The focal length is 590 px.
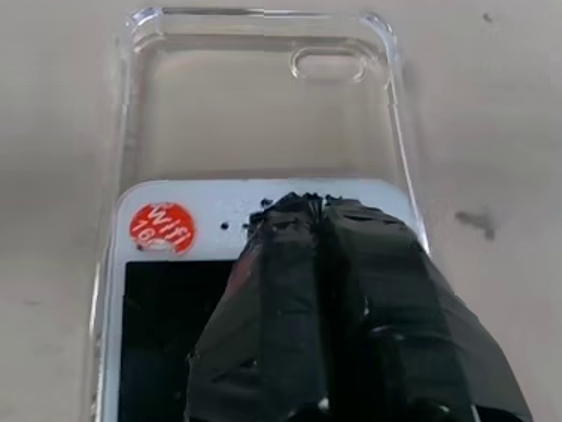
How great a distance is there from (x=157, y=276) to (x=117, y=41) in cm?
4.7

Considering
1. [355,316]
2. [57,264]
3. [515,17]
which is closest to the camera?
[355,316]

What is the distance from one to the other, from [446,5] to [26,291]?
0.098 metres

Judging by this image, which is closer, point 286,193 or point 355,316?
point 355,316

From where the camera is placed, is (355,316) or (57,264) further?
(57,264)

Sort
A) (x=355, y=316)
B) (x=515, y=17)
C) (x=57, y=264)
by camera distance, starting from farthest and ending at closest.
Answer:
(x=515, y=17) → (x=57, y=264) → (x=355, y=316)

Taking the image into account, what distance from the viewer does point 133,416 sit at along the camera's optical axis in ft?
0.302

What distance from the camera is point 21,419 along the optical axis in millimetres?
89

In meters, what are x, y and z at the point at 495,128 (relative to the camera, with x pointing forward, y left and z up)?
(0.114, -0.041, 0.016)

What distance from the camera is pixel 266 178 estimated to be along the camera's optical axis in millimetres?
109

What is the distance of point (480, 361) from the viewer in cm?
6.2

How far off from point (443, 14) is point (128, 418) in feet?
0.317

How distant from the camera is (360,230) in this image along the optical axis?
0.087 meters

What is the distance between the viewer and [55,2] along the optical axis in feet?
0.367

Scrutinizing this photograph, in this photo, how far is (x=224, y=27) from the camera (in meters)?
0.115

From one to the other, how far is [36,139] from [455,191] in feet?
0.252

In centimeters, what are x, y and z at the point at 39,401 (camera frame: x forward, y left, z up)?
(9.0, 3.7, -2.9)

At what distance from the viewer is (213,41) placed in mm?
114

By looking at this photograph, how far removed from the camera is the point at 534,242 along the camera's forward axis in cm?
10.7

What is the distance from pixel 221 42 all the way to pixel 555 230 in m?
0.071

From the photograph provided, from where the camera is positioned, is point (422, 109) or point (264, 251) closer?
point (264, 251)

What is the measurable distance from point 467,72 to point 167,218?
0.065 metres

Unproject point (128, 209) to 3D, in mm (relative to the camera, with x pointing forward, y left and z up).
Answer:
(101, 26, 0)
